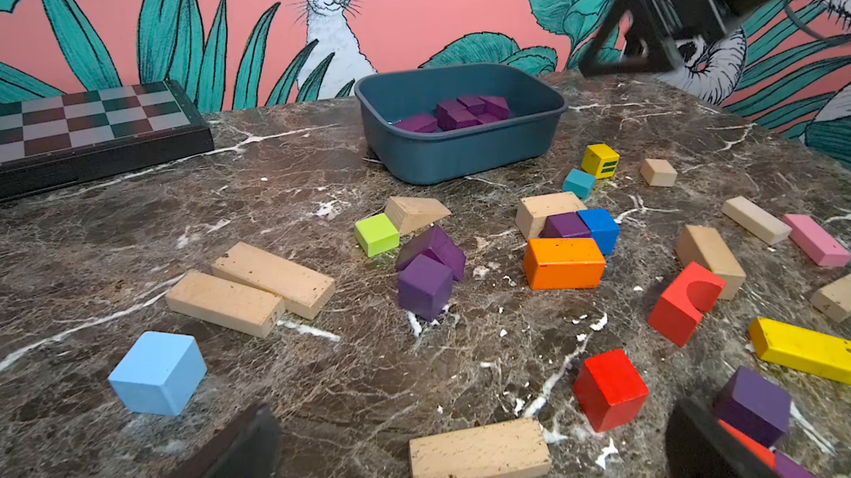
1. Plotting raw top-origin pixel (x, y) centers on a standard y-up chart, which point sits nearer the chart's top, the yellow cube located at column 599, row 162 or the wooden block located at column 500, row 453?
the wooden block
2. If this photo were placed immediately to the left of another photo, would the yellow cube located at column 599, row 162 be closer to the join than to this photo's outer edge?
yes
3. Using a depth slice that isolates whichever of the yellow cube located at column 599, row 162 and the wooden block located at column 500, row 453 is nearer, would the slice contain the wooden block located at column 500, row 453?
yes
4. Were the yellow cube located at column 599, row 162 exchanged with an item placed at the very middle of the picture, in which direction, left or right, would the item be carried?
right
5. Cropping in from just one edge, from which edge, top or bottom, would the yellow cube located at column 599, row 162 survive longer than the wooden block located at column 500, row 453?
bottom
